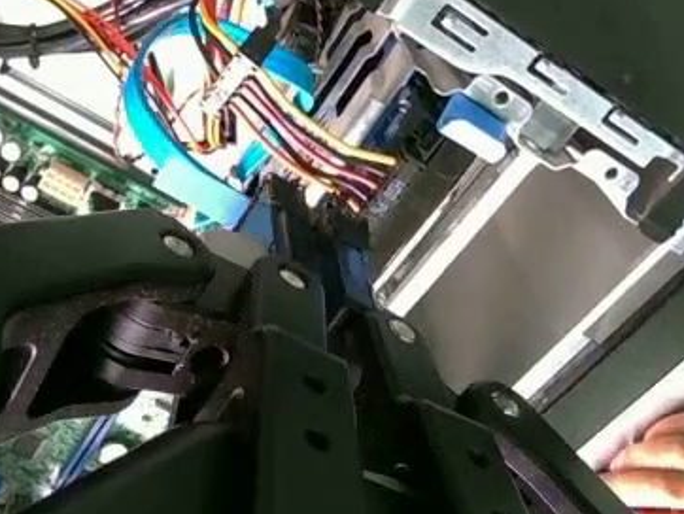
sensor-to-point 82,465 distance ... 42.0 centimetres.
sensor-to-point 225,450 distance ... 8.5 centimetres.
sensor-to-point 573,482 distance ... 11.1 centimetres.
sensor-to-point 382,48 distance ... 22.4 centimetres.
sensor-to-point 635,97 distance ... 16.9 centimetres.
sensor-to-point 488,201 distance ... 20.1 centimetres.
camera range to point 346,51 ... 25.4 centimetres.
